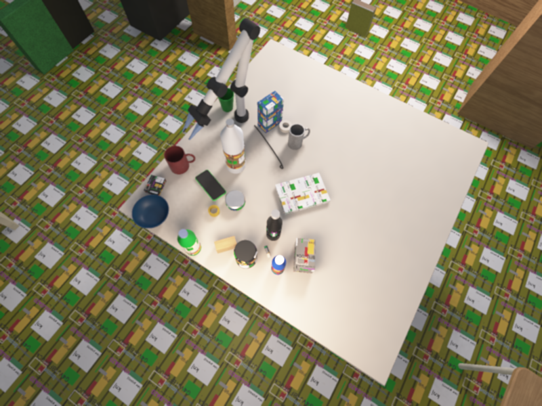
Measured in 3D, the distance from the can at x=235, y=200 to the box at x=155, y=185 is 0.3 m.
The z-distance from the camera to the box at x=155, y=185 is 1.4 m.
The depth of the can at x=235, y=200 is 1.4 m.
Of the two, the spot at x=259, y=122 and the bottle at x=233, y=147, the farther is the spot at x=259, y=122.
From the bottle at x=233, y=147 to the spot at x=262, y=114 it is 0.3 m.
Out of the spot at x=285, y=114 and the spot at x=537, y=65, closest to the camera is the spot at x=285, y=114.
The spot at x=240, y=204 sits 1.4 m from the camera.
